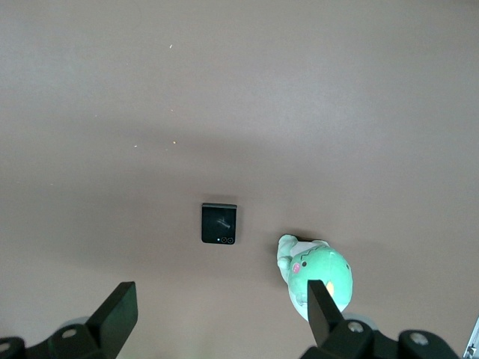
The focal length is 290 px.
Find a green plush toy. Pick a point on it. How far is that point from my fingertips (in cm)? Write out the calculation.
Where the fingertips would meet: pixel (222, 286), depth ≈ 16.4 cm
Green plush toy: pixel (303, 261), depth ≈ 46.1 cm
Ahead = object depth - fingertip depth = 46.1 - 16.4 = 29.7 cm
Right of the fingertips ≈ 11.0 cm
Down from the fingertips ≈ 6.9 cm
Total distance = sqrt(ahead^2 + right^2 + down^2) = sqrt(29.7^2 + 11.0^2 + 6.9^2) = 32.4 cm
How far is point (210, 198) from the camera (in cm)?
60.2
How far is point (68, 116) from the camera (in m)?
0.585
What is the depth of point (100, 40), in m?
0.554
